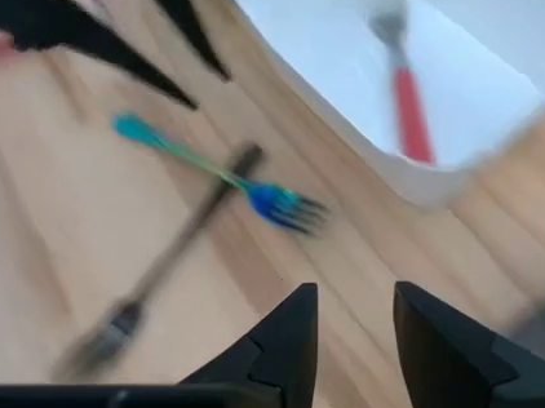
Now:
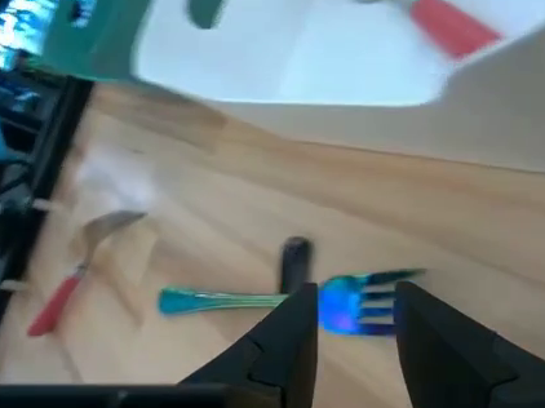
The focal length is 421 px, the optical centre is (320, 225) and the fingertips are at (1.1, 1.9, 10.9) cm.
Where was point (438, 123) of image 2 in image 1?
[379, 157]
